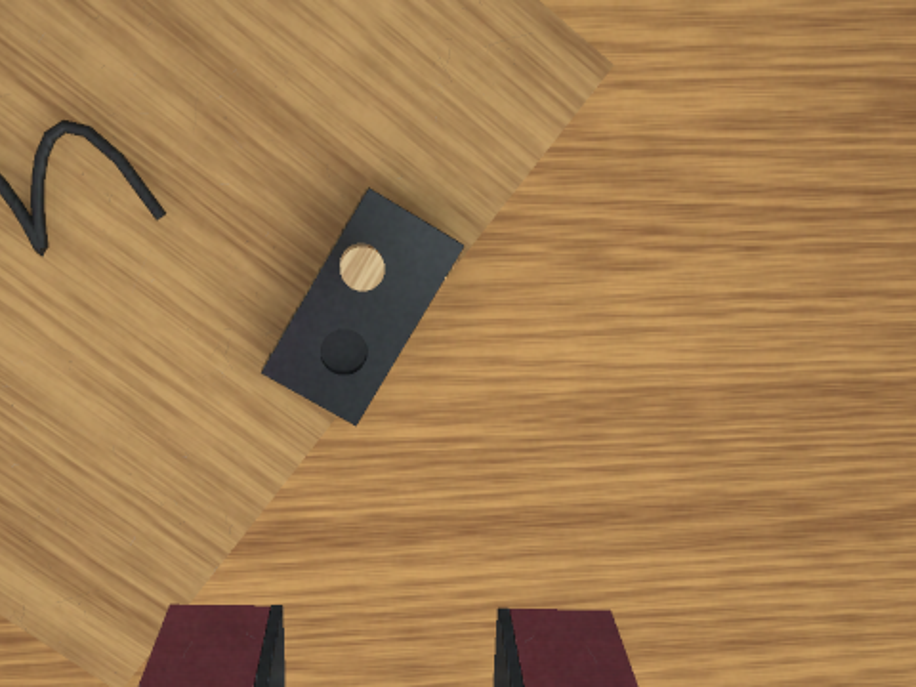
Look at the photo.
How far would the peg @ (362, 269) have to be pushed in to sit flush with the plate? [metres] 0.02 m.
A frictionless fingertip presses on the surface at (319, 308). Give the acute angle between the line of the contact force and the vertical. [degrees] 0 deg.
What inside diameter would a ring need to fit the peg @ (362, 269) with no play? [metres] 0.02 m.
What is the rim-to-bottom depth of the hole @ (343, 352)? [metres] 0.01 m.
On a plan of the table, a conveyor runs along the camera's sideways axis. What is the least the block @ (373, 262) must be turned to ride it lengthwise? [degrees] 59 deg.
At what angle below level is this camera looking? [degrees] 77 deg.
